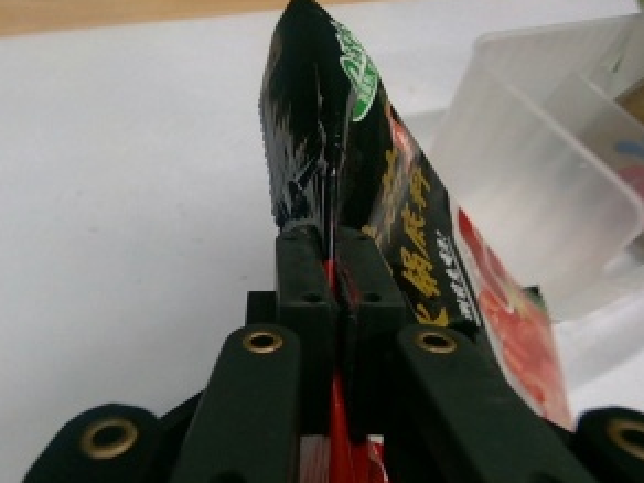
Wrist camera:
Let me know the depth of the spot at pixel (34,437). 0.176 m.
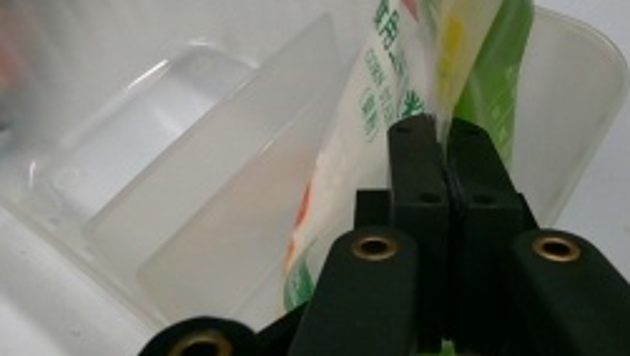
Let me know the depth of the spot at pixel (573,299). 0.061 m.
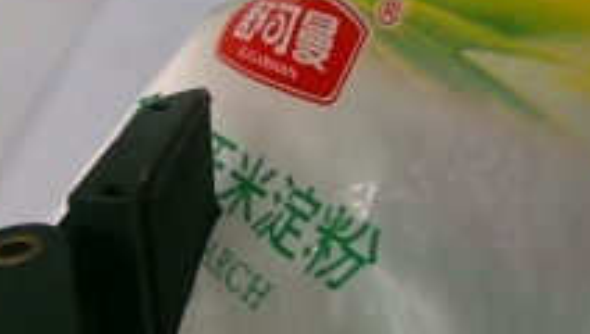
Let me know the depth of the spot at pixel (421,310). 0.080 m.
